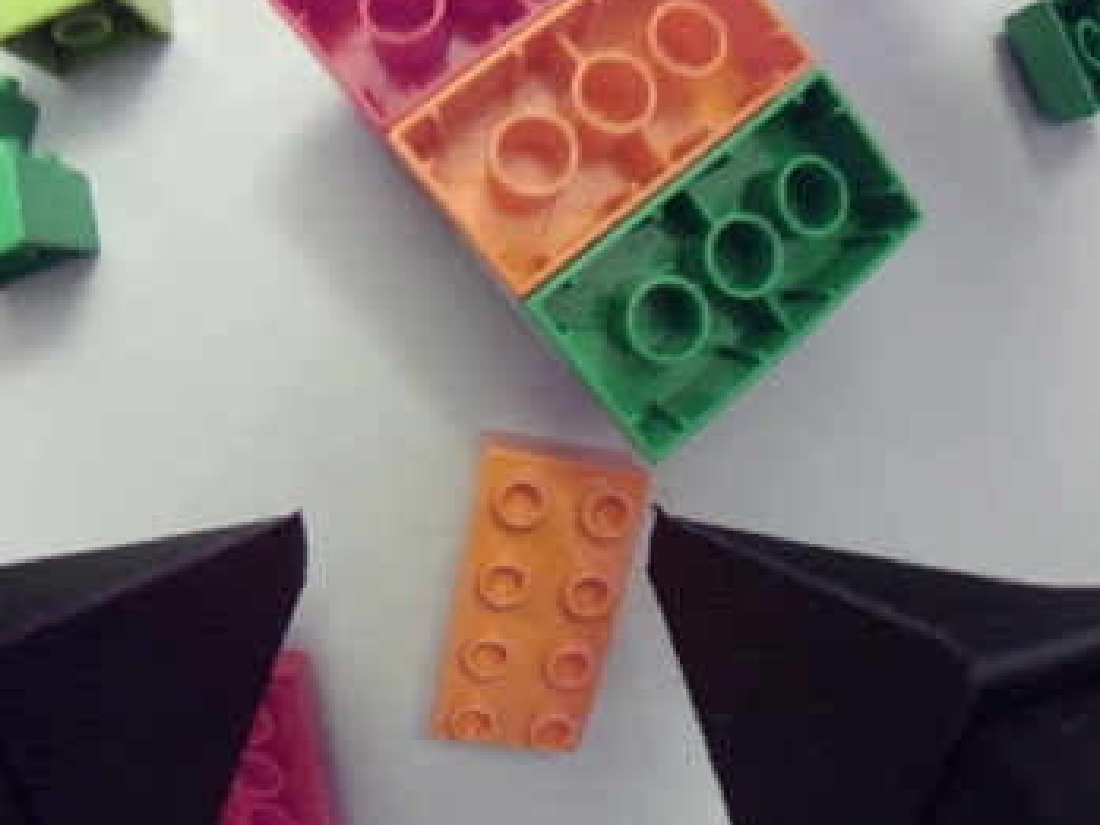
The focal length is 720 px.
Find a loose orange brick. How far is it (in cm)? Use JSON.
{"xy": [538, 589], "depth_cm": 12.9}
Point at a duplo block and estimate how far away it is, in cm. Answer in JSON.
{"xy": [602, 131], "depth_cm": 10.1}
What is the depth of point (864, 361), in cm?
14.5
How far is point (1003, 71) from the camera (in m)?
0.140
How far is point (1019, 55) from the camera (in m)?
0.136
